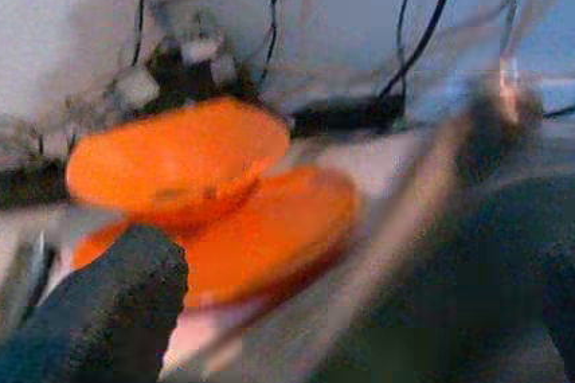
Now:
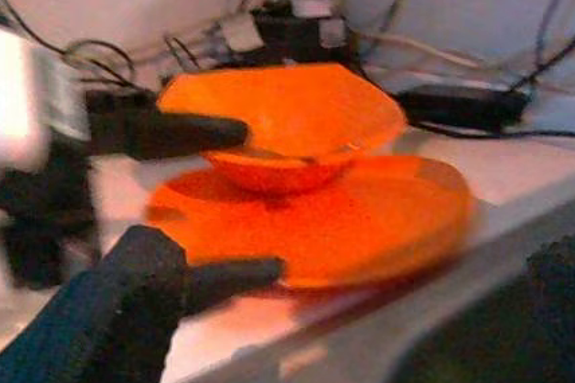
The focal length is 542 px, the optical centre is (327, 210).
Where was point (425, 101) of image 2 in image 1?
[317, 116]
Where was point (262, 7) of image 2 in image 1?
[155, 57]
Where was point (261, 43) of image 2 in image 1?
[159, 91]
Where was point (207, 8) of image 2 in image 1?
[103, 68]
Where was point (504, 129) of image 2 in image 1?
[390, 127]
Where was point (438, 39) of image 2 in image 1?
[318, 58]
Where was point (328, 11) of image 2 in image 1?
[215, 50]
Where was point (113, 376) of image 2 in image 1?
on the gripper
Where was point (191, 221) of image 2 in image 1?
hidden
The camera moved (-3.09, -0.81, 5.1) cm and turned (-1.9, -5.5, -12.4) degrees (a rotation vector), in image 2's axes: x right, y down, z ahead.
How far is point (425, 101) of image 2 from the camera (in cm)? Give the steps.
Same point in image 1: (317, 116)
Lens distortion: small
Without the rotation = (317, 116) rotated by (1.9, 5.5, 12.4) degrees = (391, 103)
Disparity in x = 391 − 425 = -34 px
Pixels from centre = 391 − 327 = 64 px
Depth = (focal length × move right − pixels from centre × move ahead) ÷ disparity = (542 × (-3.09) − 64 × 5.1) ÷ (-34) = (-1674.78 − 326.4) ÷ (-34) = -2001.18 ÷ (-34) = 58.9 cm
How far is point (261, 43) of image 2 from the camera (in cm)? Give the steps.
Same point in image 1: (159, 91)
Lens distortion: small
Without the rotation = (159, 91) rotated by (1.9, 5.5, 12.4) degrees = (244, 48)
Disparity in x = 244 − 261 = -17 px
Pixels from centre = 244 − 327 = -83 px
Depth = (focal length × move right − pixels from centre × move ahead) ÷ disparity = (542 × (-3.09) − (-83) × 5.1) ÷ (-17) = (-1674.78 − (-423.3)) ÷ (-17) = -1251.48 ÷ (-17) = 73.6 cm
